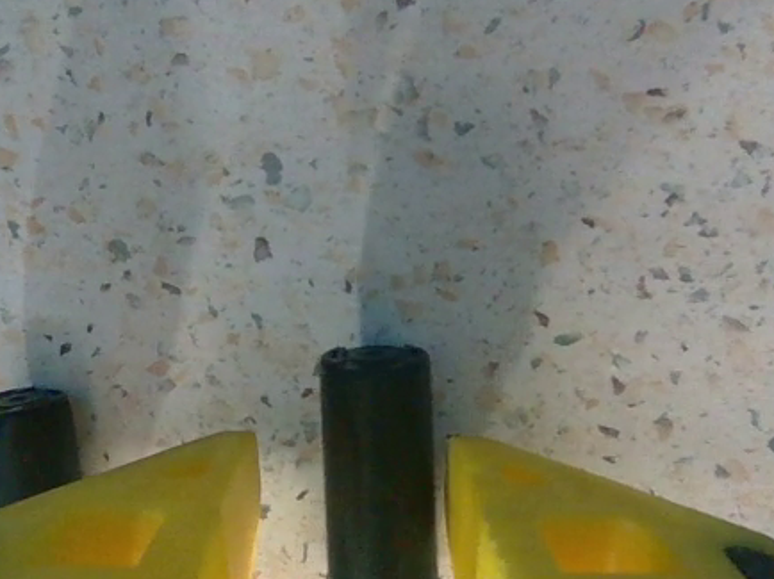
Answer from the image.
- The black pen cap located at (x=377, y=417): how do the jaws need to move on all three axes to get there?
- right 0.3 cm; up 0.9 cm; forward 0.1 cm
